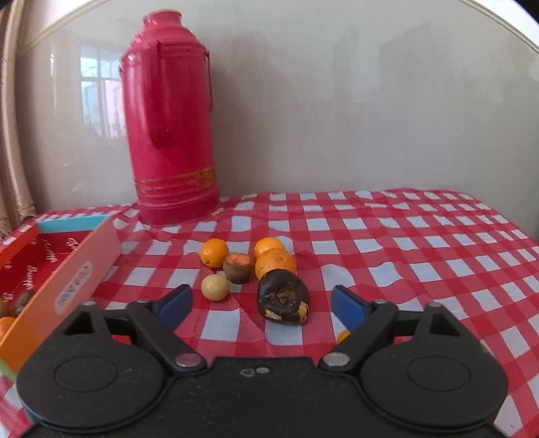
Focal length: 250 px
Query: 1 inch of clearance, enough for the dark wrinkled fruit at (x=283, y=295)?
Result: No
Query: Estimate the pale round fruit at (x=216, y=288)'s real width, not how big it looks in the image. Use inches. Tell me briefly.
Result: Approximately 1.0 inches.
Query: Determine whether the pale round fruit at (x=216, y=288) or the orange at (x=214, y=251) is closer to the camera. Tell me briefly.
Result: The pale round fruit is closest.
